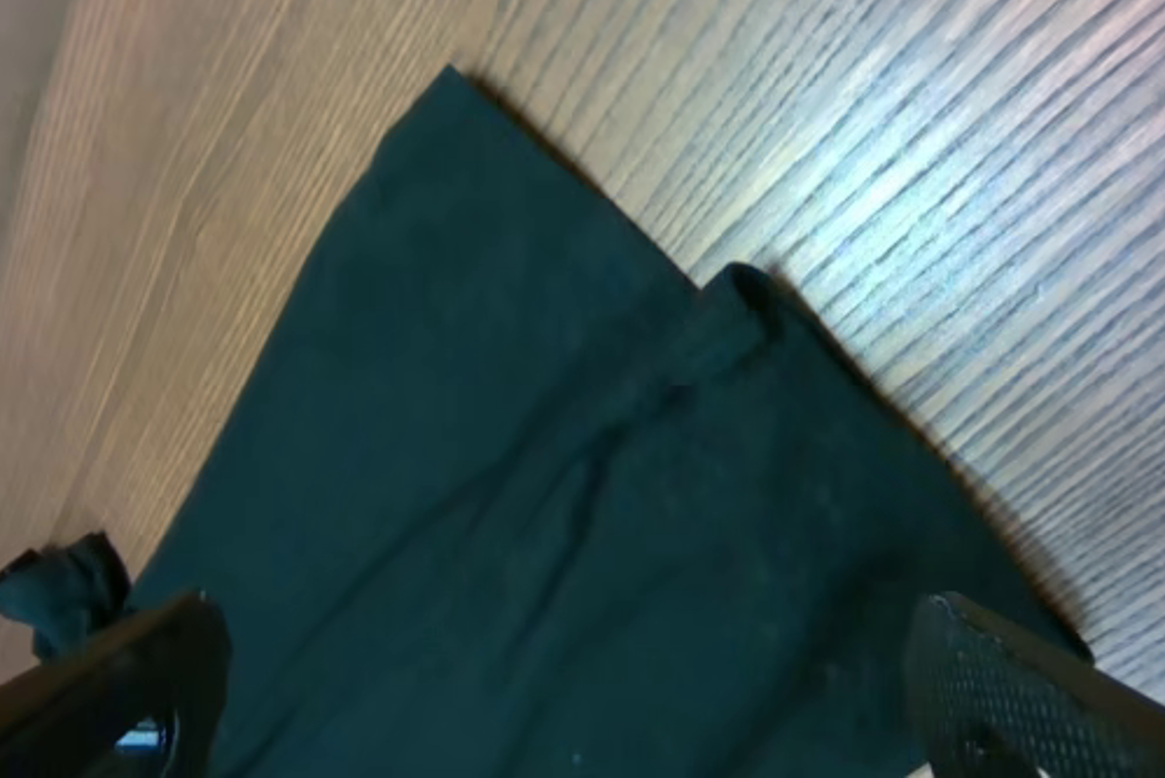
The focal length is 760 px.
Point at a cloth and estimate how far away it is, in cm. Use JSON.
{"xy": [61, 589], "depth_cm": 43.7}
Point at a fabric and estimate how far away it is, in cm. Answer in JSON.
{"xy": [568, 531], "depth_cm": 26.7}
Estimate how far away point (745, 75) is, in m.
0.221
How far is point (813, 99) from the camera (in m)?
0.212
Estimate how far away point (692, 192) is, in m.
0.234
